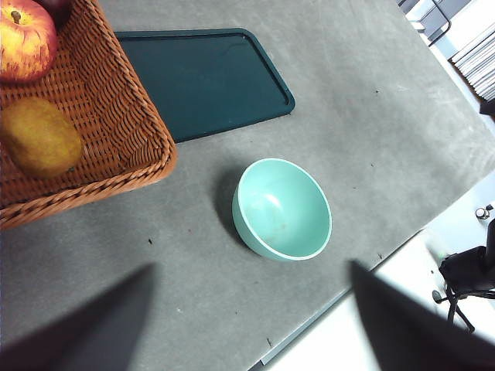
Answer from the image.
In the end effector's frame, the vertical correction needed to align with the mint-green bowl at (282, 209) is 11 cm down.
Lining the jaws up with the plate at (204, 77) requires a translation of 7 cm to the left and 4 cm up.
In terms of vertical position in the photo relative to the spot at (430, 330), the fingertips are further up.
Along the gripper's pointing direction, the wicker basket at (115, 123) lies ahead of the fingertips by 25 cm.
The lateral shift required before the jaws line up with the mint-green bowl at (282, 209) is 4 cm to the right.
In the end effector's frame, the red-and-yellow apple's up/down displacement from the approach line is 8 cm up.
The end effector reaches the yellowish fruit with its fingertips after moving 17 cm to the left, 1 cm up and 17 cm forward.
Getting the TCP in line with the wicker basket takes 14 cm to the left and 1 cm up.
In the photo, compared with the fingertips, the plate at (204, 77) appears higher.
